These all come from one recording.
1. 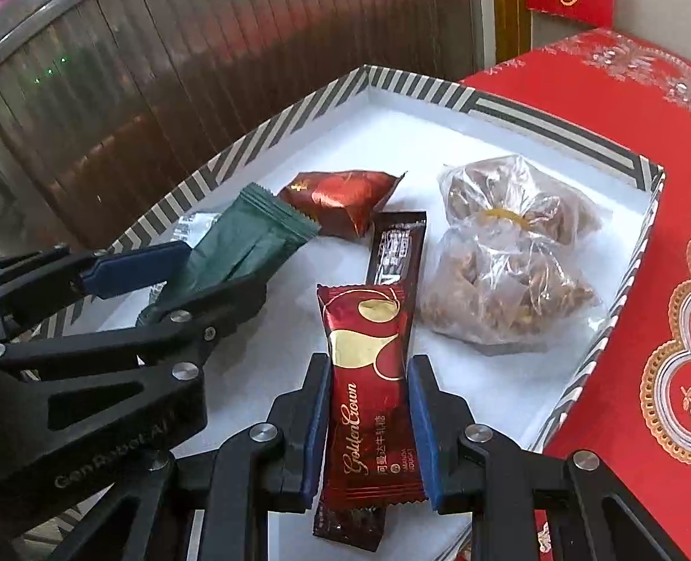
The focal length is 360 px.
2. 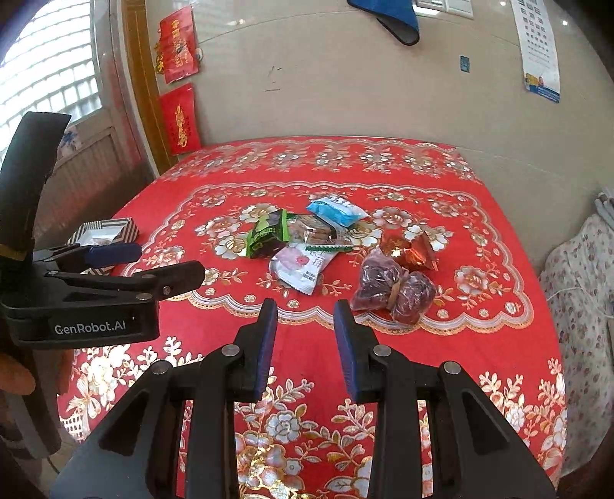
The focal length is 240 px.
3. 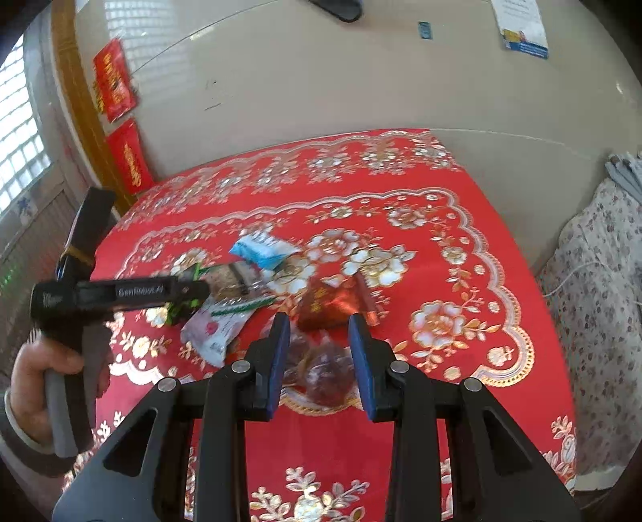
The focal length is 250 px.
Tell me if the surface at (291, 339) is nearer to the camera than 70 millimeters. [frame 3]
no
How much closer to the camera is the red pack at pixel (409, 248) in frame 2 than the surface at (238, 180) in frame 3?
244 millimeters
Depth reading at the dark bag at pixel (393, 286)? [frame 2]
198 millimeters
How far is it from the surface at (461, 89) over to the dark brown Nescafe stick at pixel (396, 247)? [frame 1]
125 millimeters
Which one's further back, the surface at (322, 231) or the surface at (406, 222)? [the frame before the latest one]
the surface at (406, 222)
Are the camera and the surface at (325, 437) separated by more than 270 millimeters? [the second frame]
no
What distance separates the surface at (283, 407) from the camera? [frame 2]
160 millimeters
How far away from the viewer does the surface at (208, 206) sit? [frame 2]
401 millimeters
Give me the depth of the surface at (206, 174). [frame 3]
562 millimeters
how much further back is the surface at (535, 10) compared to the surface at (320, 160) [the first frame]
222 millimeters
